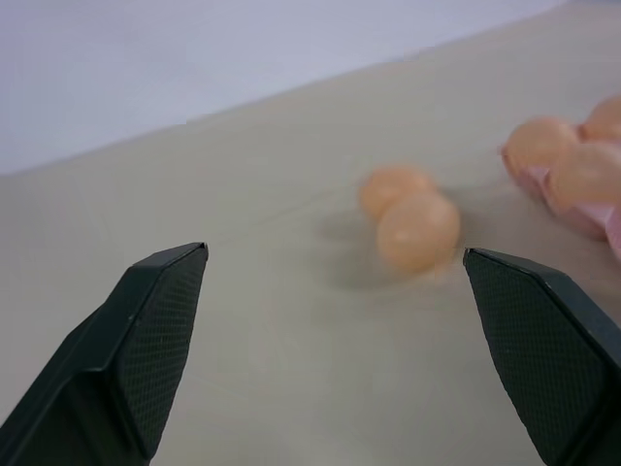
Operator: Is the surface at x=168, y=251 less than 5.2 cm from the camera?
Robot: no
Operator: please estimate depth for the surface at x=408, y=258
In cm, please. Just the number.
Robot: 20.4
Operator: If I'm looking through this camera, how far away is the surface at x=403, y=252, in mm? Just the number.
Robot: 204
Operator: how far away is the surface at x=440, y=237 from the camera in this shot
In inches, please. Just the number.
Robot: 8.1
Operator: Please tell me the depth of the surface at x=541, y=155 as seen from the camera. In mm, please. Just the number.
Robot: 208
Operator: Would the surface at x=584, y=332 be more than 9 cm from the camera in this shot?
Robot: no
